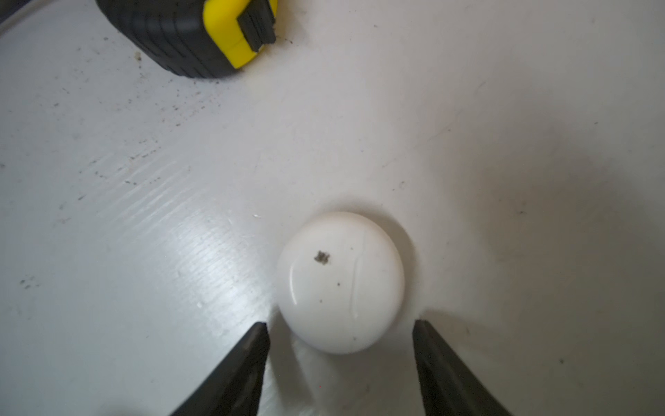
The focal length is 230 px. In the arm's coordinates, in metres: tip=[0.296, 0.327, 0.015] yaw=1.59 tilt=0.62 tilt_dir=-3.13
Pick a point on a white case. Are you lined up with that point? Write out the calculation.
White case: at (340, 283)
Going straight down, the gripper lands at: (338, 335)
Offset right in the picture ≈ 0.001 m
Offset up in the picture ≈ 0.020 m
Picture right, in the arm's axes = (cos(yaw), sin(yaw)) = (cos(1.59), sin(1.59)) = (-0.019, 1.000)
Picture up, in the arm's axes = (-sin(yaw), cos(yaw)) = (-1.000, -0.019)
Move = offset right × picture right + offset up × picture up = 0.001 × (-0.019, 1.000) + 0.020 × (-1.000, -0.019) = (-0.020, 0.001) m
Goal = tip + move = (0.296, 0.327) + (-0.020, 0.001) = (0.276, 0.328) m
Length of the move = √((-0.020)² + 0.001²) = 0.02002 m
Lined up (within 0.02 m)? 0.02002 ≥ 0.02, so no
